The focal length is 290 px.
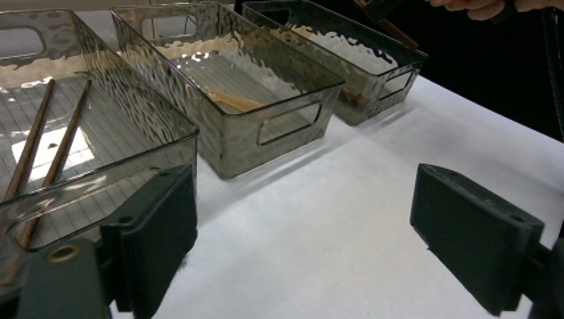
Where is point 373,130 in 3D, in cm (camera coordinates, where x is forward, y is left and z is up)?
(38.9, -12.3, 3.9)

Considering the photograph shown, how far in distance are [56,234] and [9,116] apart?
6.57 inches

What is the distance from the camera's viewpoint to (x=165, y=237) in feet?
0.248

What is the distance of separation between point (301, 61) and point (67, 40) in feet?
0.896

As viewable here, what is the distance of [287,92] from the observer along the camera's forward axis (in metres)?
0.387

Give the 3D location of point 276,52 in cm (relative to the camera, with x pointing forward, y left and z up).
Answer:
(37.6, 0.8, 14.0)

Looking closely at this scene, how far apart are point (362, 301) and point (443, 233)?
158mm

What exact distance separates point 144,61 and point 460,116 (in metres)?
0.470

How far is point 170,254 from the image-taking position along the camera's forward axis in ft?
0.259

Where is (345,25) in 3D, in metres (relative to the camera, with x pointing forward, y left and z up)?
(0.502, -0.110, 0.234)

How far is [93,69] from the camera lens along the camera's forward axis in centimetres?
34.0

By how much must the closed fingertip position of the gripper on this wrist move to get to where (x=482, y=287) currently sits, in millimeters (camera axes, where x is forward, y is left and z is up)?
(-43, -39, -24)

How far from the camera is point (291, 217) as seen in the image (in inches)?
10.27

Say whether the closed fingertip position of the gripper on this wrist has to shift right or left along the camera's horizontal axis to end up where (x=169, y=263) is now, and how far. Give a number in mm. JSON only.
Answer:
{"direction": "left", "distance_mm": 40}

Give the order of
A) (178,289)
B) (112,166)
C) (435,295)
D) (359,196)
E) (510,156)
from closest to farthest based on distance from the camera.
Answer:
1. (112,166)
2. (178,289)
3. (435,295)
4. (359,196)
5. (510,156)

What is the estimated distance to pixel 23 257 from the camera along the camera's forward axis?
16.3 cm

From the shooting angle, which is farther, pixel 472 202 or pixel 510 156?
pixel 510 156

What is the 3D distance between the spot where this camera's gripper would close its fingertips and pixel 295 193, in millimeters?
171

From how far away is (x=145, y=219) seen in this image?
0.066 metres

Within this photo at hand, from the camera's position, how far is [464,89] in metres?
0.678

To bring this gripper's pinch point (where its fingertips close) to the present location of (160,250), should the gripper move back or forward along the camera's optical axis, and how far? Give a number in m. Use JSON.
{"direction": "back", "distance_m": 0.041}

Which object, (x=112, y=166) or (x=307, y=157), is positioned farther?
(x=307, y=157)

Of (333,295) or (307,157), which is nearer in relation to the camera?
(333,295)

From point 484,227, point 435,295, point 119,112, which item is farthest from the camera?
point 119,112

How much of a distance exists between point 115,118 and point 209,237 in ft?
0.593

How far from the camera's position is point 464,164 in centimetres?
36.9

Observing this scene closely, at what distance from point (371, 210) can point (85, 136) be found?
11.51 inches
